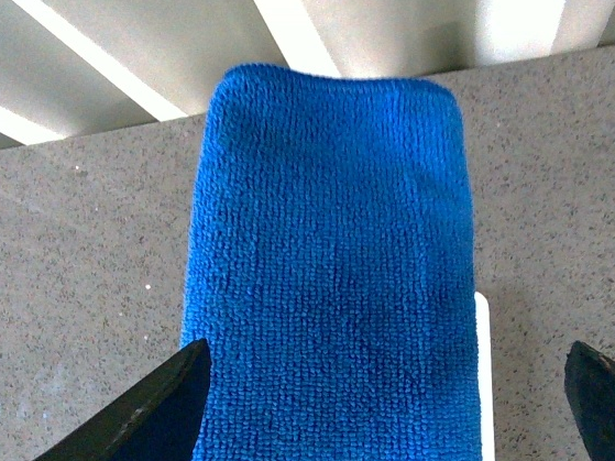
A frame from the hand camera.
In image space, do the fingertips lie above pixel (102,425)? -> yes
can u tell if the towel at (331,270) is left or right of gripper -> left
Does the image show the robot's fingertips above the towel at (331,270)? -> no
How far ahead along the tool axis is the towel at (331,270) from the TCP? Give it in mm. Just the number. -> 40
